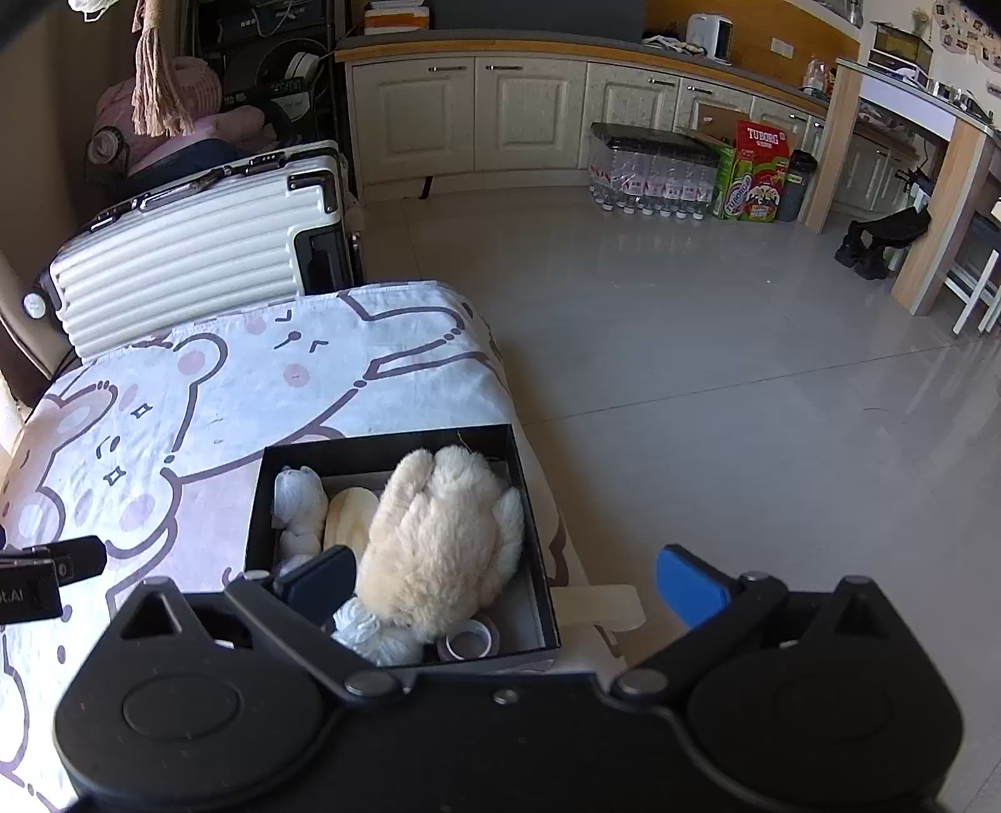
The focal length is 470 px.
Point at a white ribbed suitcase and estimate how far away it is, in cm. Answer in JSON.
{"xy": [241, 232], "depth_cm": 49.1}
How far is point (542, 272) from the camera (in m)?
0.992
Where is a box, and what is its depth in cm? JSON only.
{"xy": [523, 613], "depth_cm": 30.2}
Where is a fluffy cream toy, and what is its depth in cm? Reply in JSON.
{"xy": [443, 551], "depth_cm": 27.9}
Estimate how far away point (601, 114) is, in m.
1.218
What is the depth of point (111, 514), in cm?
34.8
